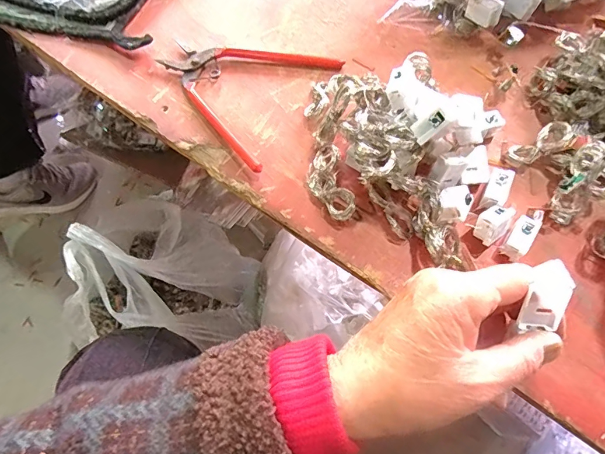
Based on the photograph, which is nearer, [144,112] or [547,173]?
[547,173]

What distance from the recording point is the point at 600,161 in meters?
0.269

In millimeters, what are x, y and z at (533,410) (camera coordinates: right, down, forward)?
(317, 252, 574)

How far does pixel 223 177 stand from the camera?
32.2 cm

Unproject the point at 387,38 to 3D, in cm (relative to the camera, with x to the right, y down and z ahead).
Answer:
(7.6, -16.8, 37.5)

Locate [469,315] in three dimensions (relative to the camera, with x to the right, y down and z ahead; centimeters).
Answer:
(7.9, 4.2, 19.9)

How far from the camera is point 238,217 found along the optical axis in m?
0.584

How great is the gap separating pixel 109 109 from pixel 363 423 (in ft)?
2.177

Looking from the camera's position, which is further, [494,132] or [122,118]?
[122,118]

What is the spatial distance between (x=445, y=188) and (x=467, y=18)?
17.1cm

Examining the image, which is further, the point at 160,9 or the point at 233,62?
the point at 160,9

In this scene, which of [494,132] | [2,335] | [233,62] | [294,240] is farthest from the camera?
[2,335]

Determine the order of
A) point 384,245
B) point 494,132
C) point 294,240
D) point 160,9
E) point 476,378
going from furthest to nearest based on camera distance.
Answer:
point 294,240 → point 160,9 → point 494,132 → point 384,245 → point 476,378

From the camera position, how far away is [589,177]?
27.5cm

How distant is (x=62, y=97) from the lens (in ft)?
3.448

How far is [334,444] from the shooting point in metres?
0.202

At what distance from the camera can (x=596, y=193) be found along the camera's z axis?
0.282 m

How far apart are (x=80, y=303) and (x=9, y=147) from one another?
51.3cm

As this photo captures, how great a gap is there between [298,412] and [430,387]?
0.211 feet

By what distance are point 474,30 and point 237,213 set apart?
0.359 metres

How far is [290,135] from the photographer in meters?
0.330

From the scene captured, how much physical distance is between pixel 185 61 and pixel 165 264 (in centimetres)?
28.5

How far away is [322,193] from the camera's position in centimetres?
29.8
